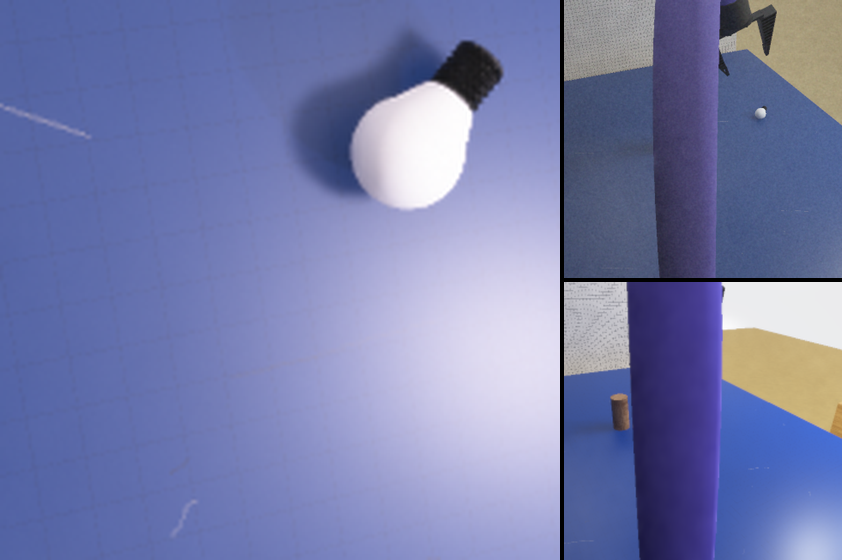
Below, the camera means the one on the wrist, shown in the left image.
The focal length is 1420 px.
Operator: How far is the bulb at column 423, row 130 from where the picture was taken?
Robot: 0.329 m
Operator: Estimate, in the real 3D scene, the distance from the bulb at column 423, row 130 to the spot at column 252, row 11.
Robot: 0.051 m
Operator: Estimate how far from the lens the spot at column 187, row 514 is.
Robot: 0.344 m
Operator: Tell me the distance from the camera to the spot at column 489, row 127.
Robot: 0.364 m
